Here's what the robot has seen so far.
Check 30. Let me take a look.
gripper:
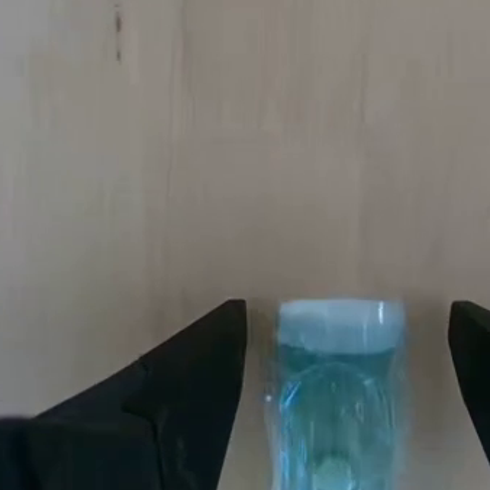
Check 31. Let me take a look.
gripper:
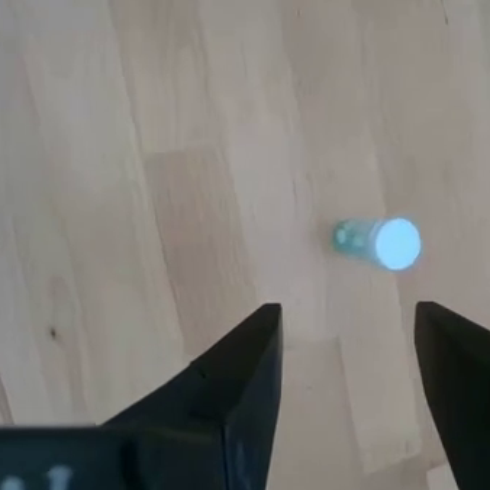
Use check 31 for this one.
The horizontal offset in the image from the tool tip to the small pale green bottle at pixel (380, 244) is 3 centimetres to the right.
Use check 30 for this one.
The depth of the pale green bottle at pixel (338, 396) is 11 centimetres.
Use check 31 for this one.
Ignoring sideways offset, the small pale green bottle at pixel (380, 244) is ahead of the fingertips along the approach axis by 13 centimetres.
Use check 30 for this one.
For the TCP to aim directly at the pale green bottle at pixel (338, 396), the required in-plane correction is 0 centimetres to the left and 2 centimetres down.
